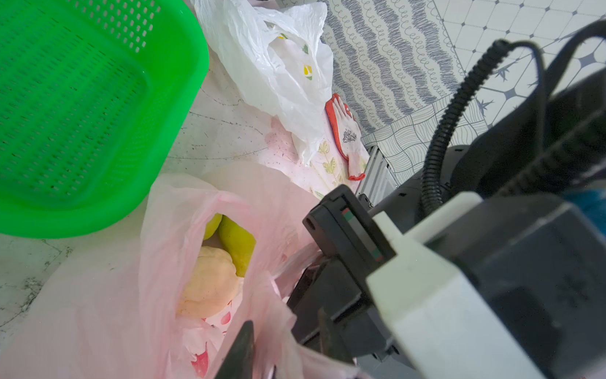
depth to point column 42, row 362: 18.8 centimetres.
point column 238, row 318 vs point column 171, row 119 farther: Point column 171, row 119.
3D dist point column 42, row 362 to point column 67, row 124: 20.6 centimetres.
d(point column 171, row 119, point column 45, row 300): 18.5 centimetres.
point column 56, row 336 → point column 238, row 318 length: 20.9 centimetres.
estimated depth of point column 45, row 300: 19.9 centimetres.
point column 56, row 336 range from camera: 19.7 centimetres.
